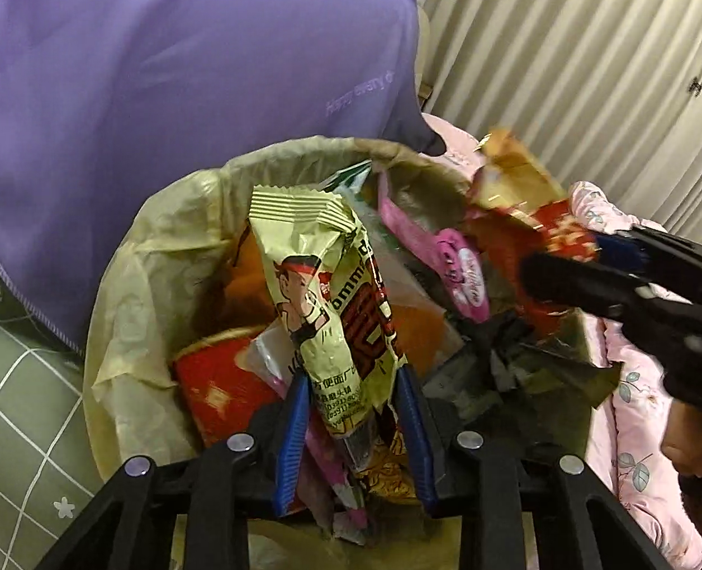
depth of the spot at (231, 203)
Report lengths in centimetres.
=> About 15 cm from the camera.
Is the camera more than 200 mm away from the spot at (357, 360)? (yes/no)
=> No.
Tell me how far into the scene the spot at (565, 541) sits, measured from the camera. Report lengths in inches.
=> Around 2 in.
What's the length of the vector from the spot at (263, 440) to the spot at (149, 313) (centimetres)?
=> ~6 cm
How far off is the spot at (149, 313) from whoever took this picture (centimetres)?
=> Roughly 11 cm from the viewpoint.
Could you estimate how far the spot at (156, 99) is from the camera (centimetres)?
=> Roughly 17 cm.
